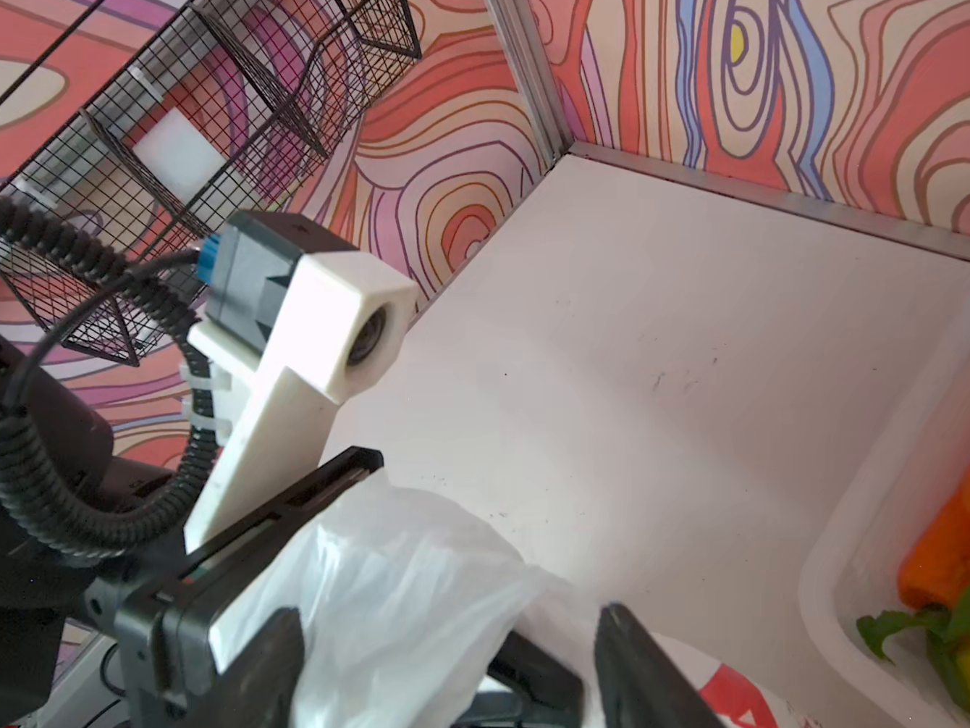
Does the white basket @ 908,474 have to be shifted right or left in the frame to come in line with the gripper?
A) left
B) right
A) left

Is the straight-line distance from the robot's fingertips to the carrot @ 951,553 at most 33 inches?
A) No
B) Yes
B) Yes

Would a 10 inches forward shift leave the gripper's fingertips beyond the white basket @ 908,474?
A) Yes
B) No
A) Yes

